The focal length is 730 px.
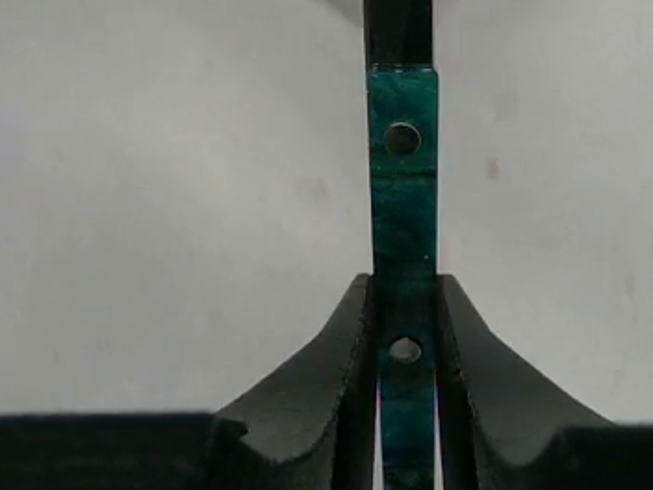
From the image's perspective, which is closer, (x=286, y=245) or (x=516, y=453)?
(x=516, y=453)

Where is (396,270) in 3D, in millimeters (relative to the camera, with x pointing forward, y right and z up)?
(129, 12, -4)

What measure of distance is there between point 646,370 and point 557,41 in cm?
14.6

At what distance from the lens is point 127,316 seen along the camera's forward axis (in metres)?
0.312

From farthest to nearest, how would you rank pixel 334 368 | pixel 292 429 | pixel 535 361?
pixel 535 361
pixel 334 368
pixel 292 429

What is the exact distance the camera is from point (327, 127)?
0.319 metres

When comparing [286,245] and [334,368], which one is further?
[286,245]

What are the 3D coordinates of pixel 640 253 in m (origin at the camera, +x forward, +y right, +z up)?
(0.287, 0.128, -0.004)

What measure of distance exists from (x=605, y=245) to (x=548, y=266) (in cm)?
2.5

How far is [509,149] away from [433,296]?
0.626ft

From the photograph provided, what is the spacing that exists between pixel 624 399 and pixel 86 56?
277mm

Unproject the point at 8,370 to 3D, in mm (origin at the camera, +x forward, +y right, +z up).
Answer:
(314, -127, -49)

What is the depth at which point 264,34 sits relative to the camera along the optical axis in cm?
33.3

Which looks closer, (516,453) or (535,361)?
(516,453)

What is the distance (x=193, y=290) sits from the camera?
1.018 feet

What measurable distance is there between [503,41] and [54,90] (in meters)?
0.204

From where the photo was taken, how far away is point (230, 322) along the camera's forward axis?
30.5 cm

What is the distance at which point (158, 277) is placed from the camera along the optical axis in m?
0.314

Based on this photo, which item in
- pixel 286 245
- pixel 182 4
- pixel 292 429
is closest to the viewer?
pixel 292 429

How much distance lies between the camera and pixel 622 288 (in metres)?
0.285

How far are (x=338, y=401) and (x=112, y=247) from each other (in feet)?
0.827

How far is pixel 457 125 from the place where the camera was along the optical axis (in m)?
0.310

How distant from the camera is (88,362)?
12.19 inches
